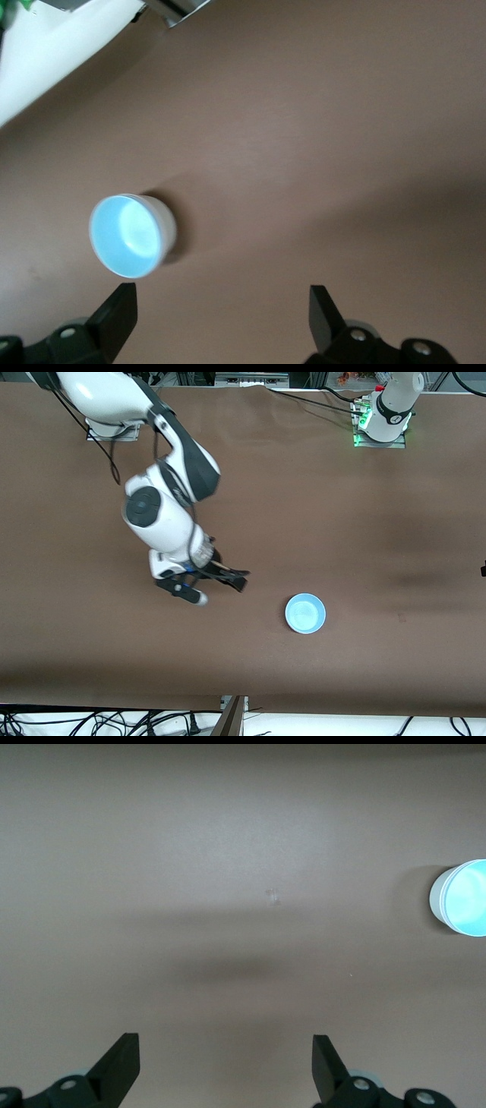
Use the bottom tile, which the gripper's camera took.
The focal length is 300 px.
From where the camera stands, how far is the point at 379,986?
1.756 feet

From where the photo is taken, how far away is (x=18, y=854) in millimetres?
478

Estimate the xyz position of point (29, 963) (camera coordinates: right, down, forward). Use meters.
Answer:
(-0.379, 0.060, 0.512)

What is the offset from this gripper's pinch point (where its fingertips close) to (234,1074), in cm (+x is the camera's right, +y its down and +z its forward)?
(-1.1, 21.6, 39.6)

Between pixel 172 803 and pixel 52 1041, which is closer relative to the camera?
pixel 172 803

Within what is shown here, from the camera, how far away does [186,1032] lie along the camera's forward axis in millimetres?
542

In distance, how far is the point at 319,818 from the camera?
48.0 cm

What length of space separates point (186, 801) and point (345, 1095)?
18.59 inches

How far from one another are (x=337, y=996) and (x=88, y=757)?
0.57 metres

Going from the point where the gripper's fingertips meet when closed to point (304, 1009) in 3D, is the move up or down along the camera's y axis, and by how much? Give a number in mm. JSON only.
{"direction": "down", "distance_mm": 86}

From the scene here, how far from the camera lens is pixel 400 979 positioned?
1.752ft

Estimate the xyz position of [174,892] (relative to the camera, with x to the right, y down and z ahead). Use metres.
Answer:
(-0.120, -0.062, 0.496)

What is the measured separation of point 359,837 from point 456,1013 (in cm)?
37.9

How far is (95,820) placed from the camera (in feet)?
1.55

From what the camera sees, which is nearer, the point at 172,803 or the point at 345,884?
the point at 172,803

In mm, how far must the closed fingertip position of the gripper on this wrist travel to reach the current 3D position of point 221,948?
353

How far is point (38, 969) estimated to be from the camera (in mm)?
514

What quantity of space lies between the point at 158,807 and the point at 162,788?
30 mm

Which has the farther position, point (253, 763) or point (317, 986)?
point (317, 986)

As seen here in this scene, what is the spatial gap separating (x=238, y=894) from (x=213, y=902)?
0.143 ft

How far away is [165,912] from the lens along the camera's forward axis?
50.1cm

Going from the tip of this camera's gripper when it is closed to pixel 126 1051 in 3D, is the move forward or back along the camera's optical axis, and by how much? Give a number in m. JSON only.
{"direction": "back", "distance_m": 0.030}

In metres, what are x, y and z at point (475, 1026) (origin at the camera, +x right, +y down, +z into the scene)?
(0.437, 0.185, 0.555)

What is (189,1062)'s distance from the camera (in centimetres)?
55.4

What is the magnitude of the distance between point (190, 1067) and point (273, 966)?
25.3 centimetres
